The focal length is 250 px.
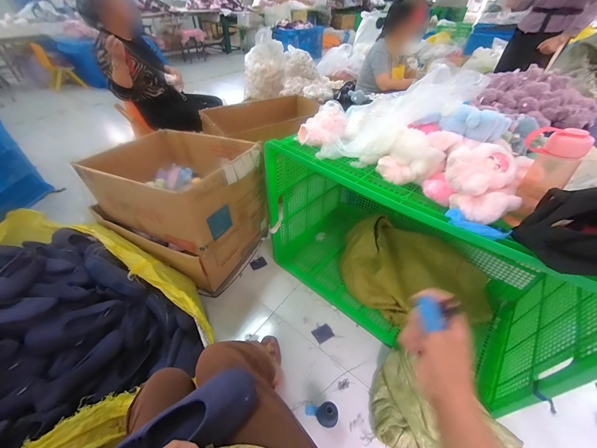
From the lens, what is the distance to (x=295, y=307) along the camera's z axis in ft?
3.778

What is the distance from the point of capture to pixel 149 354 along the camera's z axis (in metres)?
0.893

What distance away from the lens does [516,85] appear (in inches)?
56.20

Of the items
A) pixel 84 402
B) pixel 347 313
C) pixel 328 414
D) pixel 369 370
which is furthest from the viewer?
pixel 347 313

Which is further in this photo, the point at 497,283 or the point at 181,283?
the point at 497,283

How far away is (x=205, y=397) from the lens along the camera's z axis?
0.458 m

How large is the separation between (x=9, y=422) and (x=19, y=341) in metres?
0.208

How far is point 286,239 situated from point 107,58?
4.826 feet

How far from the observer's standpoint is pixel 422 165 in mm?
690

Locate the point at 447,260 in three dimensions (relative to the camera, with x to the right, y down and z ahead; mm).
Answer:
(649, 159, 1092)

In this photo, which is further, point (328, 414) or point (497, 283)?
point (497, 283)

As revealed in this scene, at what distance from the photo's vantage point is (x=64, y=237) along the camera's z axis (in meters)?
1.052

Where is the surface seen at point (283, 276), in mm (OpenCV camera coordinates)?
(-78, 270, 1285)

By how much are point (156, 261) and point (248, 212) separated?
1.441 ft

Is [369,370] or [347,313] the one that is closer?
[369,370]

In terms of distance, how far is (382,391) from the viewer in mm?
892

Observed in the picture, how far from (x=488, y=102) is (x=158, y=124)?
222.1 cm

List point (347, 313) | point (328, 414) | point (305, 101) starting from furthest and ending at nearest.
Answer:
point (305, 101) → point (347, 313) → point (328, 414)

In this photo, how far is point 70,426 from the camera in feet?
1.963

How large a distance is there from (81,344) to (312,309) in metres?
0.853

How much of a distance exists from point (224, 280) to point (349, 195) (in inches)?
33.46

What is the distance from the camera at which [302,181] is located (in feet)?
3.931

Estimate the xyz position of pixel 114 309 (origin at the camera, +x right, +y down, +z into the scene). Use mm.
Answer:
(-682, 316, 932)
